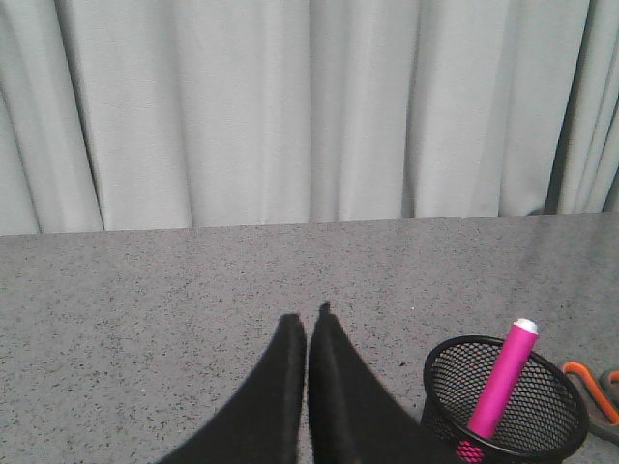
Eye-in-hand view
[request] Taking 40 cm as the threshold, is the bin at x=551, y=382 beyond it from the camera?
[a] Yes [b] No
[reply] b
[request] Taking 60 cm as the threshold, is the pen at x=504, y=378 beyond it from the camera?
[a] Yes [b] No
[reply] b
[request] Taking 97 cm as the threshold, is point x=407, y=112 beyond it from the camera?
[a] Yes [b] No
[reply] b
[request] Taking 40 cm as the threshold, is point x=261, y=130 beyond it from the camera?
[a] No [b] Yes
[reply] b
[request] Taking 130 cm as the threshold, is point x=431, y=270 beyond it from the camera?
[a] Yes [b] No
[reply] b
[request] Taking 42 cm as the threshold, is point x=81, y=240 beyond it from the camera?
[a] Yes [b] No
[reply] a
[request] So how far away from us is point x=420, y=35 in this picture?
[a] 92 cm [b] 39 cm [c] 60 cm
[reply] c
